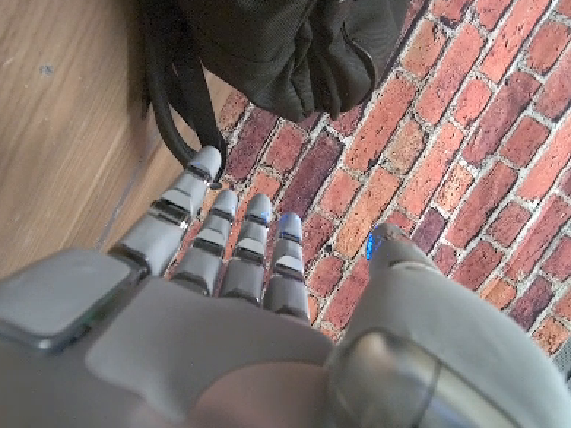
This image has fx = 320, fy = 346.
* **deeper object, point (506, 247) vs the backpack at pixel (279, 22):** point (506, 247)
* **point (397, 196) depth value (cm):** 69
* **point (507, 22) distance from viewpoint (cm):** 65
